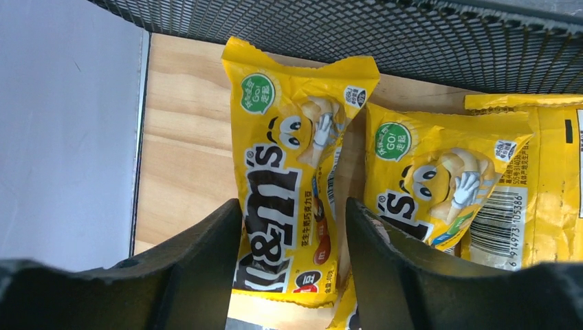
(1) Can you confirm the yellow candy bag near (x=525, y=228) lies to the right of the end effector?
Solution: Yes.
